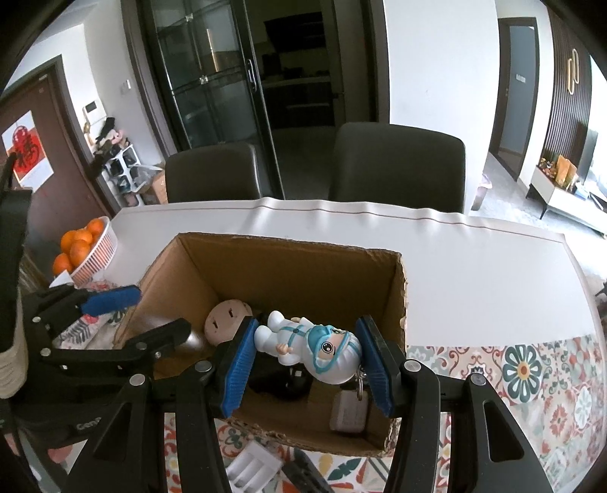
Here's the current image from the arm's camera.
### Checking: how far is the point at (209, 134) from my camera right now? Tell me briefly.
About 1389 mm.

### Would you say the point at (273, 178) or the point at (396, 116) is farther from the camera? Answer in a sentence.
That would be the point at (273, 178).

### How much distance separates the camera from the point at (343, 217)? Tell me briefly.
Maybe 454 mm.

### Quick one: the point at (355, 77) or the point at (463, 351), which is farther out from the camera? Answer in a sentence.
The point at (355, 77) is further away.

### Depth reading at the point at (320, 99)? Answer in a sentence.
I'd say 2464 mm.

